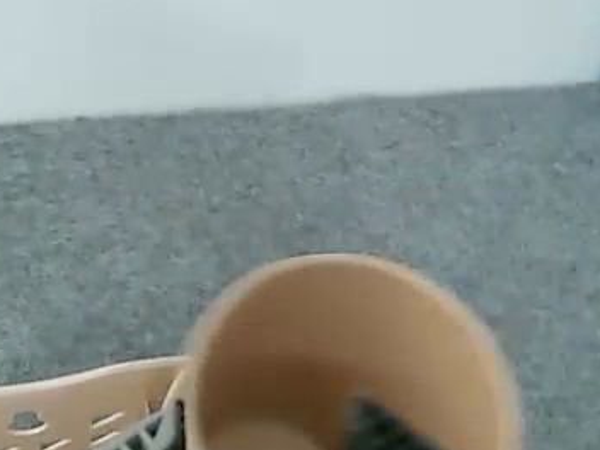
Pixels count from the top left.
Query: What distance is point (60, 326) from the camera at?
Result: Depth: 37.6 cm.
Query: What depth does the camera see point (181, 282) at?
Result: 40.7 cm.
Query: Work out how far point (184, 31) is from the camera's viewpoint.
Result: It's 43.5 cm away.
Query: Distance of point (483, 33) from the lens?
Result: The camera is 51.3 cm from point (483, 33).
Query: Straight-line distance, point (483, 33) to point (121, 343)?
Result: Around 30.5 cm, point to point.
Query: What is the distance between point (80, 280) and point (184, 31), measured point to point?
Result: Estimated: 14.9 cm.
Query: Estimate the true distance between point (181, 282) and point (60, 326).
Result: About 6.7 cm apart.
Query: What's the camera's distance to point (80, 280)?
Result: It's about 39.4 cm away.
